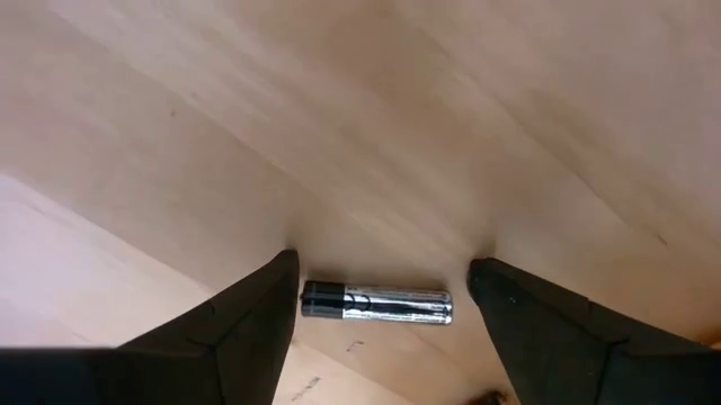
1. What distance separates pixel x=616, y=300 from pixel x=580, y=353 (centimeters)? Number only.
5.3
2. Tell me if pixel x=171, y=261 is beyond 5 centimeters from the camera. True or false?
true
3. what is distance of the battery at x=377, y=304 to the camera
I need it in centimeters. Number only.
10.1
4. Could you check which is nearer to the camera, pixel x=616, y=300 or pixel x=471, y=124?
pixel x=471, y=124
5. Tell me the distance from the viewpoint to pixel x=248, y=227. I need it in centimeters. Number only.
9.5
